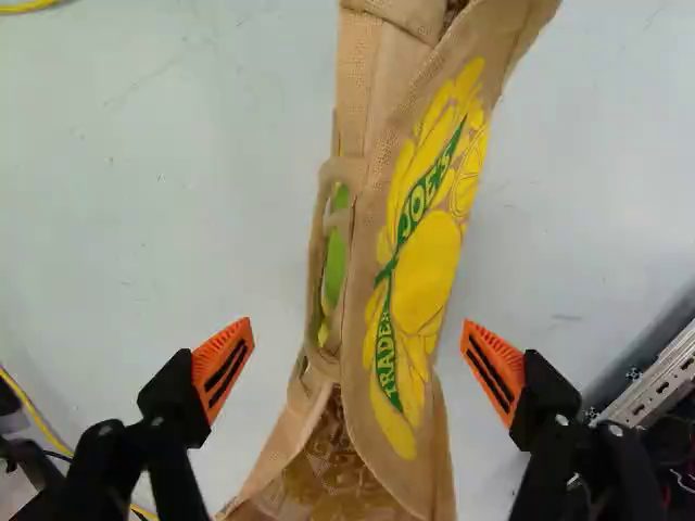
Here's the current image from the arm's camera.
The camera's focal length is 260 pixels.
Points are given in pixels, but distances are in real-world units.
Pixel [518, 111] from pixel [641, 424], distance? Reply in plain English.
The vector from pixel [518, 111] to pixel [641, 424] has a length of 53.1 cm.
Estimate depth: the bag at [424, 262]. Reply in plain English.
The distance from the camera to the bag at [424, 262] comes out to 30.3 cm.
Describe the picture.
An open gripper with orange fingertips is over a tan Trader Joe's bag with yellow and green artwork, lying on a pale grey surface.
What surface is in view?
A plain, pale grey surface
distance the floor at [164, 217] and the bag at [424, 262]
Reply in plain English.
The direct distance between the floor at [164, 217] and the bag at [424, 262] works out to 47.4 cm.
Determine whether the floor at [164, 217] is positioned at a distance of less than 20 cm from the camera. Reply YES or NO.
NO.
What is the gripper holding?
The gripper is open and isn't holding anything.
